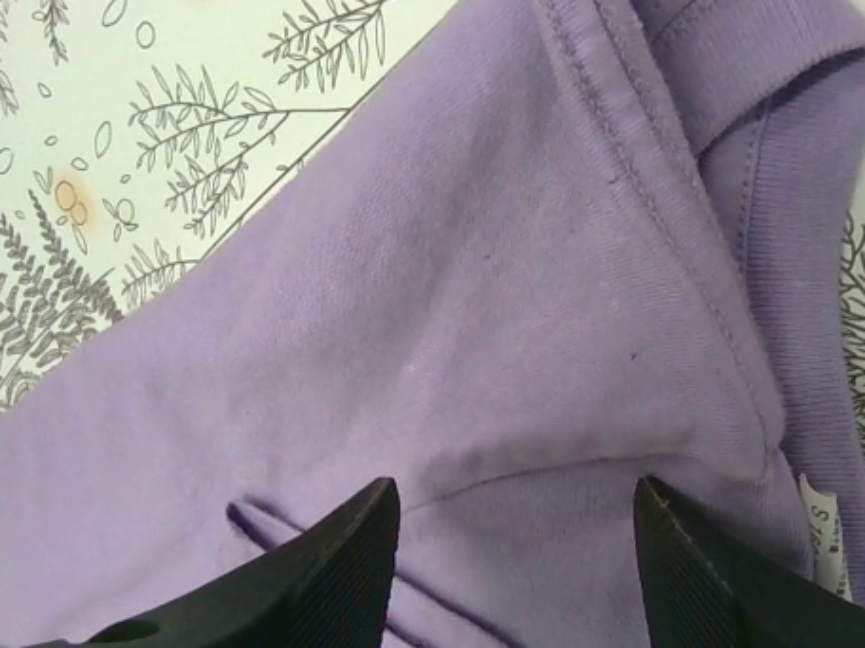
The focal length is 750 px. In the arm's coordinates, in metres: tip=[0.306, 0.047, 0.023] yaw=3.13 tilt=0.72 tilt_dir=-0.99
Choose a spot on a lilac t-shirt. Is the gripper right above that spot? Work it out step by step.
Lilac t-shirt: at (545, 287)
Going straight down, the gripper lands at: (564, 455)
Offset right in the picture ≈ -0.005 m
Offset up in the picture ≈ 0.038 m
Picture right, in the arm's axes = (cos(yaw), sin(yaw)) = (cos(3.13), sin(3.13)) = (-1.000, 0.012)
Picture up, in the arm's axes = (-sin(yaw), cos(yaw)) = (-0.012, -1.000)
Move = offset right · picture right + offset up · picture up = -0.005 · (-1.000, 0.012) + 0.038 · (-0.012, -1.000) = (0.005, -0.038) m
New position = tip + move = (0.306, 0.047) + (0.005, -0.038) = (0.311, 0.009) m
Distance to move = √(0.005² + (-0.038)²) = 0.038 m
Lined up (within 0.02 m)? 0.038 ≥ 0.02, so no
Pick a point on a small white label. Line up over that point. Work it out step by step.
Small white label: at (831, 548)
Going straight down, the gripper lands at: (564, 455)
Offset right in the picture ≈ 0.059 m
Offset up in the picture ≈ -0.007 m
Picture right, in the arm's axes = (cos(yaw), sin(yaw)) = (cos(3.13), sin(3.13)) = (-1.000, 0.012)
Picture up, in the arm's axes = (-sin(yaw), cos(yaw)) = (-0.012, -1.000)
Move = offset right · picture right + offset up · picture up = 0.059 · (-1.000, 0.012) + (-0.007) · (-0.012, -1.000) = (-0.059, 0.008) m
New position = tip + move = (0.306, 0.047) + (-0.059, 0.008) = (0.247, 0.055) m
Distance to move = √((-0.059)² + 0.008²) = 0.060 m
Lined up before moving (within 0.02 m)? 0.060 ≥ 0.02, so no
